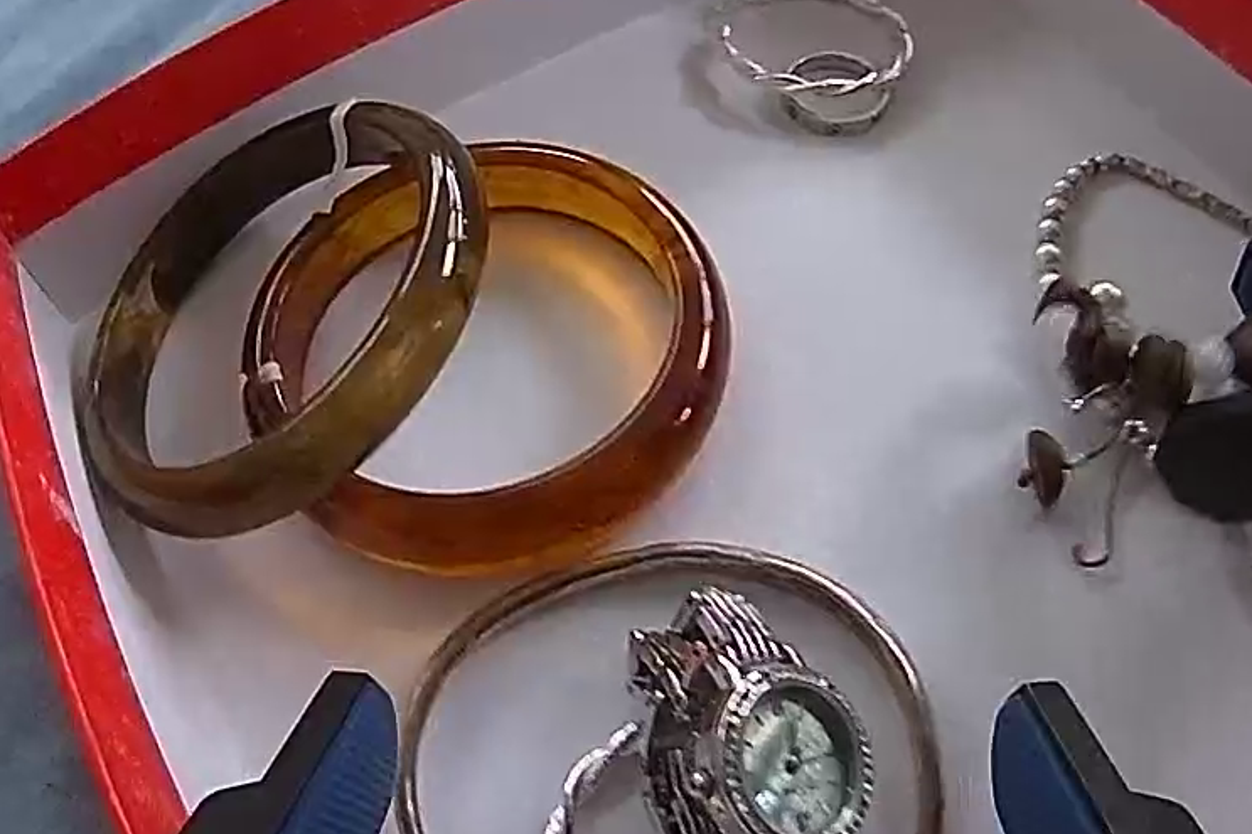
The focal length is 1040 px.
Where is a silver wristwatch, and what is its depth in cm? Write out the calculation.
Location: (759, 775)
Opposite edges: (646, 760), (863, 730)
Size in the image = √((863 − 646)² + (760 − 730)²) = 219 px
Real size ≈ 2.6 cm
Depth = focal length × real size / size in the image = 1040 × 2.6 / 219 = 12.3 cm
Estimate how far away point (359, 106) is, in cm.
15.9
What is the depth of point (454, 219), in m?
0.141
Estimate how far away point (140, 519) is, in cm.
13.4
